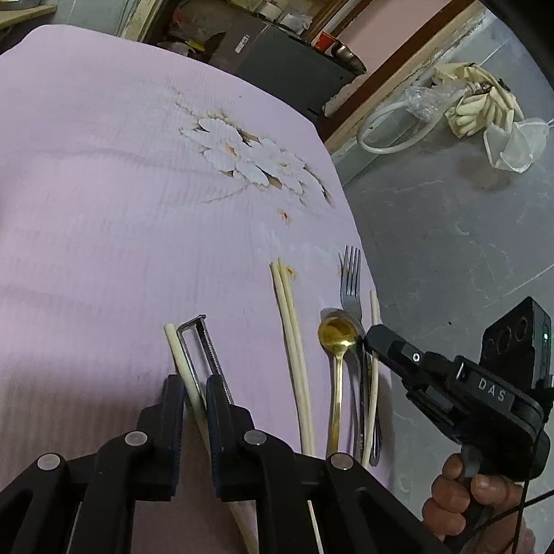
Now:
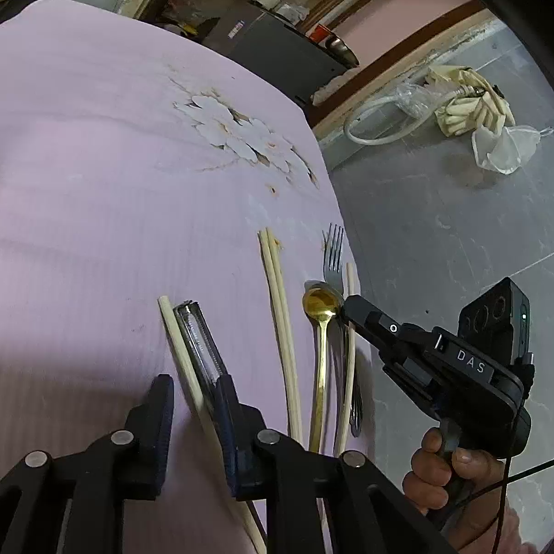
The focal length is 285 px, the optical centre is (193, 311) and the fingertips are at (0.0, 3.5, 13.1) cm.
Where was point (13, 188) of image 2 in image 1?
[16, 232]
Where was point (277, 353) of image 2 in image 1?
[292, 393]
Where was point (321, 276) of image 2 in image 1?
[338, 302]
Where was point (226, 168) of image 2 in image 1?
[234, 196]
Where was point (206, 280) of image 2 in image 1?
[215, 320]
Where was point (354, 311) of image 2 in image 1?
[377, 341]
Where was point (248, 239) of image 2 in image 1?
[259, 272]
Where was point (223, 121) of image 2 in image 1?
[232, 144]
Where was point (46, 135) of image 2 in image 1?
[47, 174]
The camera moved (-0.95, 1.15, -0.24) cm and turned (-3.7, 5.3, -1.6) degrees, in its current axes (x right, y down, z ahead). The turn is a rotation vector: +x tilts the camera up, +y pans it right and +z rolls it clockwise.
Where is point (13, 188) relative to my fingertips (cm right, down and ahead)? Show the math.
Same point in image 1: (16, 232)
Lens distortion: too large to triangulate
Depth by eye ~ 11.2 cm
Right of the camera ~ -9.1 cm
Down from the camera ~ -6.2 cm
Offset = (right, down, depth) - fingertips = (-9.1, -6.2, 11.2) - (0.0, 3.5, 13.1) = (-9.1, -9.7, -1.9) cm
Would the fingertips close on that exact spot? no
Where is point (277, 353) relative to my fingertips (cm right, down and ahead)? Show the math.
Same point in image 1: (292, 393)
Lens distortion: too large to triangulate
Depth by eye ~ 16.3 cm
Right of the camera ~ 5.0 cm
Down from the camera ~ 2.5 cm
Offset = (right, down, depth) - fingertips = (5.0, 2.5, 16.3) - (0.0, 3.5, 13.1) = (5.0, -1.0, 3.2) cm
Would the fingertips close on that exact spot? no
